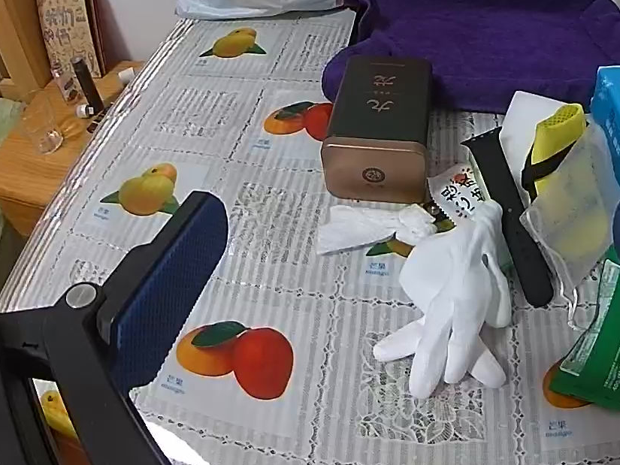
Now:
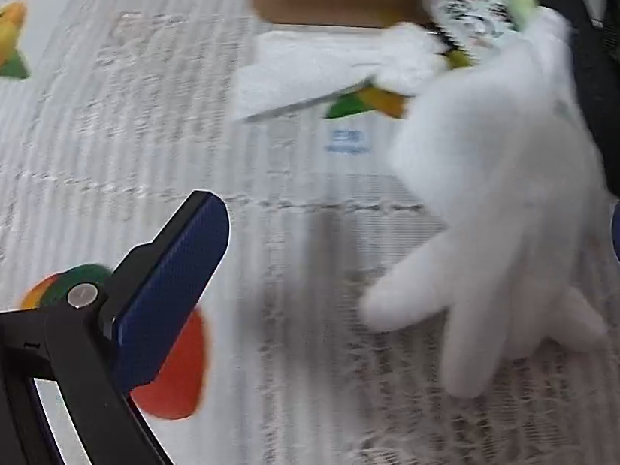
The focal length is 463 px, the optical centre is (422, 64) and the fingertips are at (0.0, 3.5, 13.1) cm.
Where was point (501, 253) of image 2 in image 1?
[438, 326]
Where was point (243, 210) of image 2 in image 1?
[318, 300]
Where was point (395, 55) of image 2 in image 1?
[406, 224]
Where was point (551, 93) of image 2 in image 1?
[475, 251]
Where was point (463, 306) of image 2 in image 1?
[419, 352]
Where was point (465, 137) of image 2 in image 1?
[430, 271]
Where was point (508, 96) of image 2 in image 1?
[451, 252]
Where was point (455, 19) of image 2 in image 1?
[447, 199]
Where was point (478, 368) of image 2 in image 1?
[425, 385]
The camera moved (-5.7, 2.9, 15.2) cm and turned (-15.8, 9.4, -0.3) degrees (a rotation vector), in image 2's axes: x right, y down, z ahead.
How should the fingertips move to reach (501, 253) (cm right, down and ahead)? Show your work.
Match in image 1: (438, 326)
Lens distortion: large, but it mostly cancels out here
Without the rotation = (438, 326) rotated by (15.8, -9.4, 0.3) degrees = (363, 178)
Parallax in x = 363 - 501 = -138 px
Pixels from centre = 363 - 422 = -59 px
Depth = (focal length * move right - pixels from centre * move ahead) / parallax = (463 * (-5.7) - (-59) * 15.2) / (-138) = (-2639.1 - (-896.8)) / (-138) = -1742.3 / (-138) = 12.6 cm
Right of the camera: about 2.3 cm
Down from the camera: about 5.5 cm
From the fingertips = (right, down, depth) - fingertips = (2.3, 5.5, 12.6) - (0.0, 3.5, 13.1) = (2.3, 2.0, -0.5) cm
Between the fingers? no
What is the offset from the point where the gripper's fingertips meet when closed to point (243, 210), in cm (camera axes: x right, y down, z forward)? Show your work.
Match in image 1: (318, 300)
Lens distortion: too large to triangulate
Depth: about 15.5 cm
Right of the camera: about -6.6 cm
Down from the camera: about 5.4 cm
From the fingertips = (right, down, depth) - fingertips = (-6.6, 5.4, 15.5) - (0.0, 3.5, 13.1) = (-6.6, 1.9, 2.4) cm
Between the fingers? no
